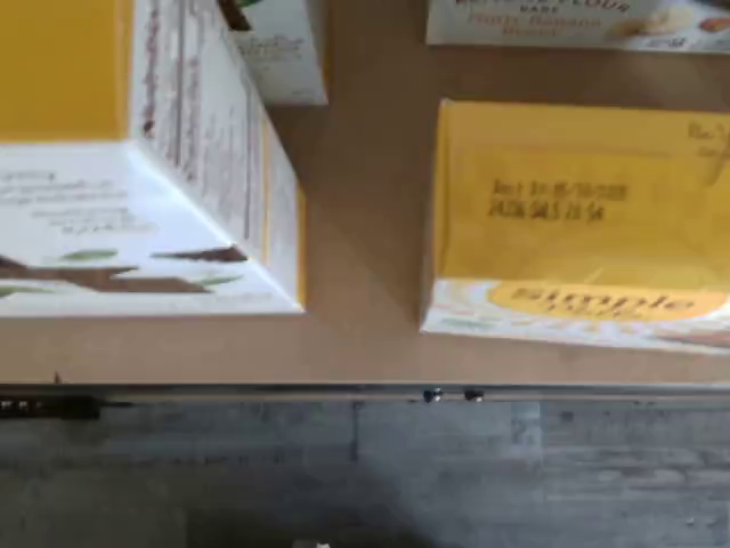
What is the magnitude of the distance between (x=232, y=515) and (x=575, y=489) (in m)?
0.485

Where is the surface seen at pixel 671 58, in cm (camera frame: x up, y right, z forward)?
(10.0, 13.1, 30.6)

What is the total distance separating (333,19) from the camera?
31.1cm

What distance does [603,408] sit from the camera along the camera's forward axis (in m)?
0.984

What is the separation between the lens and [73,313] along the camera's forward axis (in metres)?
0.283

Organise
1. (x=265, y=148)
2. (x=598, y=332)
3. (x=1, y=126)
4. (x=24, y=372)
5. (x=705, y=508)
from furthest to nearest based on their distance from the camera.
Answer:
1. (x=705, y=508)
2. (x=24, y=372)
3. (x=598, y=332)
4. (x=265, y=148)
5. (x=1, y=126)

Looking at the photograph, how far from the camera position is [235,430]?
3.288 feet

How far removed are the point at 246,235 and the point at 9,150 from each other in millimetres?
78

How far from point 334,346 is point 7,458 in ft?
2.998

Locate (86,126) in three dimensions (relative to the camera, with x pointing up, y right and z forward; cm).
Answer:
(2.3, -4.2, 10.0)

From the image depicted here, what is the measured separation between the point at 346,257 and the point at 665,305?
150mm

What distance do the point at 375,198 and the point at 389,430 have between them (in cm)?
73.6

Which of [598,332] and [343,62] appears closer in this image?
[598,332]

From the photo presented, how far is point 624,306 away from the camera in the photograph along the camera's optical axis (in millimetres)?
176

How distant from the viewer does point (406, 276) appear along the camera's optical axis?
0.964 ft

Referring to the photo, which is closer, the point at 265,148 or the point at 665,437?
the point at 265,148

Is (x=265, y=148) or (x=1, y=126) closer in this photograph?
(x=1, y=126)

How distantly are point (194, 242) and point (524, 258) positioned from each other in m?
0.077

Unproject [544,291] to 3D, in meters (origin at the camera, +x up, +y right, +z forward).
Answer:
(-0.001, 0.041, 0.165)

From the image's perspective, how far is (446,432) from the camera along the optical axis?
98.8 cm

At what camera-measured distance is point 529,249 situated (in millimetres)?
158

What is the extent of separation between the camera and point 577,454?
0.975 meters

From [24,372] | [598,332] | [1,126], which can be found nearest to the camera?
[1,126]
